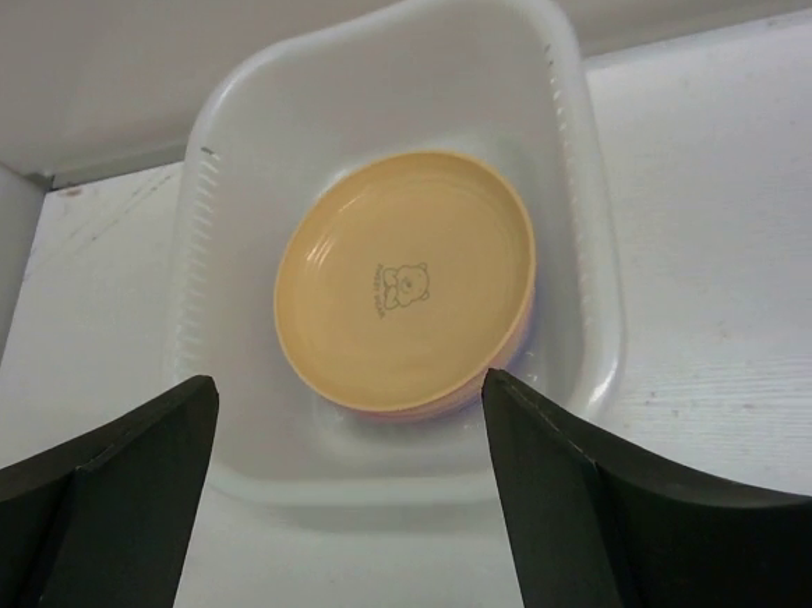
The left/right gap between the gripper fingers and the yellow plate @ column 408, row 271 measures 3.7 cm to the right.
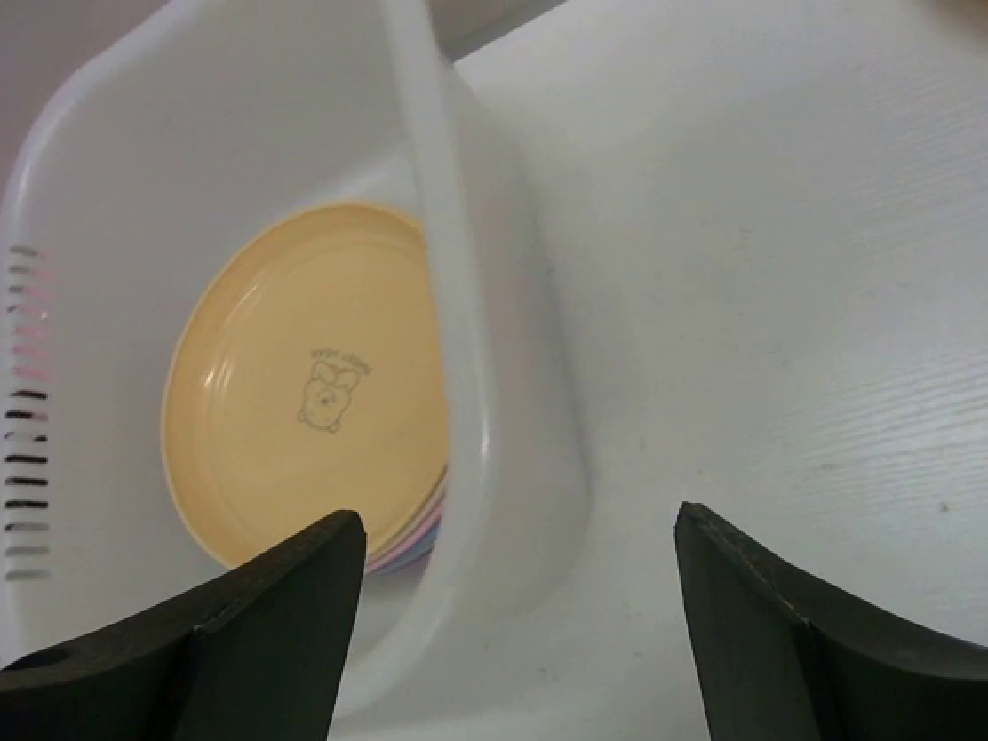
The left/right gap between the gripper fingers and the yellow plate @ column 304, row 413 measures 12.3 cm to the left.
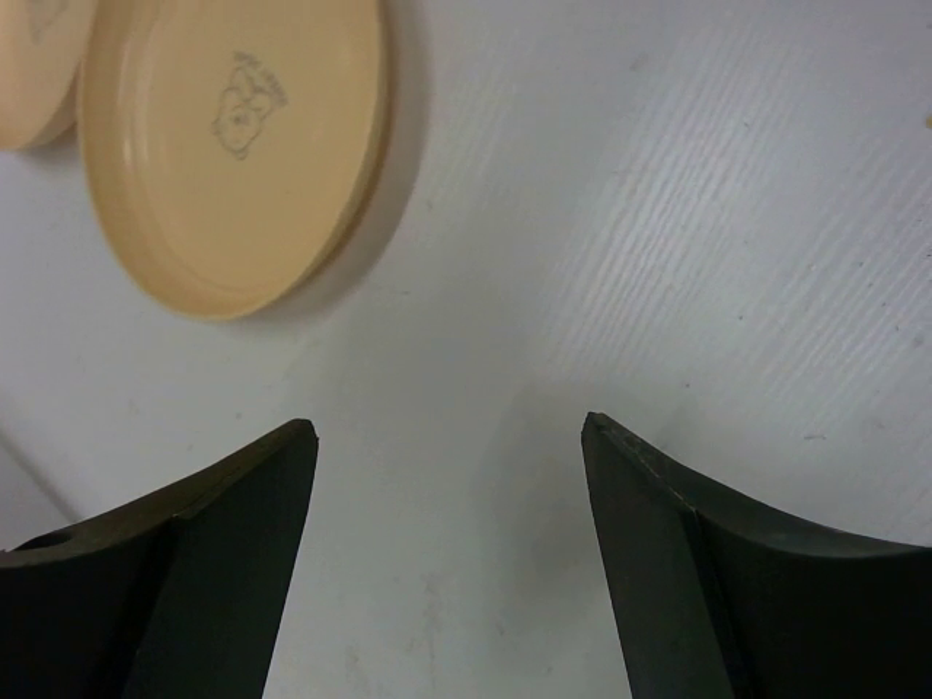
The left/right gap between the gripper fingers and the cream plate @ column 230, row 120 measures 11.1 cm to the left.
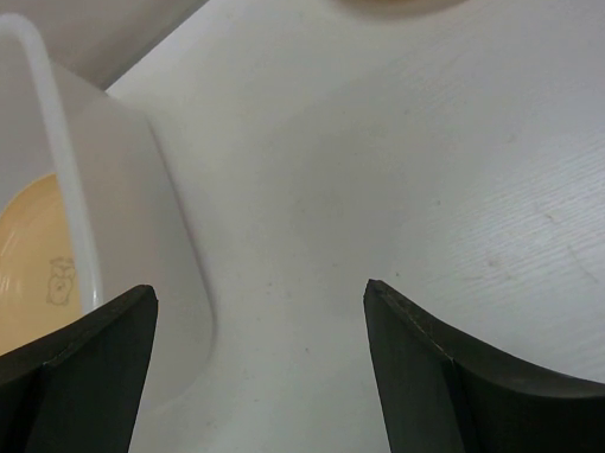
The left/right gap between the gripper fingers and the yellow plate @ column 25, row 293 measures 23.2 cm to the left.
